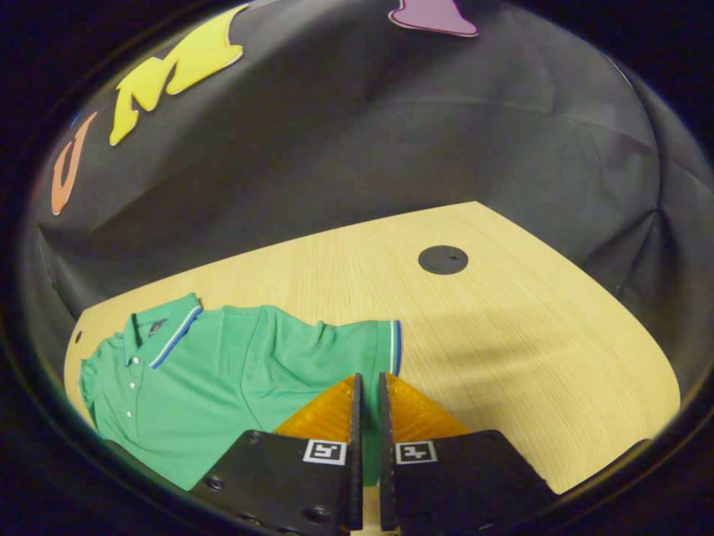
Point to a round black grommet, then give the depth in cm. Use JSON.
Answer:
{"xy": [442, 259], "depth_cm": 27.0}

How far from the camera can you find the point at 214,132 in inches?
9.56

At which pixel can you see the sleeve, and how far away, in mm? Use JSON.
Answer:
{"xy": [372, 346], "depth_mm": 178}

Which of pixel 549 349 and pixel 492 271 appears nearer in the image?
pixel 549 349

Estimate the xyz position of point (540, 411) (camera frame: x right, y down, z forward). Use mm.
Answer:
(128, 116, 98)

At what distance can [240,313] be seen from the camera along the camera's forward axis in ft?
0.813

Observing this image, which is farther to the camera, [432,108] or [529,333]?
[432,108]

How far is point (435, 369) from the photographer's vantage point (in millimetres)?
157

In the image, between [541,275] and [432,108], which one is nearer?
[541,275]

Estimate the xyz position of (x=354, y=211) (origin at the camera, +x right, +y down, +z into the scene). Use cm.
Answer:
(-0.5, -10.3, 36.9)

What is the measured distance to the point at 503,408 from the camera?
112mm

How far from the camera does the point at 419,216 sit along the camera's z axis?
14.86 inches

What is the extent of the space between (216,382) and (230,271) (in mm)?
225

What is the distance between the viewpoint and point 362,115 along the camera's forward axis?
0.851 feet

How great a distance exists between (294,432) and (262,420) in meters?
0.093

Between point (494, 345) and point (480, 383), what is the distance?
4.1 centimetres

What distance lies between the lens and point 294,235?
1.286 ft

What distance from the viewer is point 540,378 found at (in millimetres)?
120

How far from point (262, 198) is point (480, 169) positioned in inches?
13.60
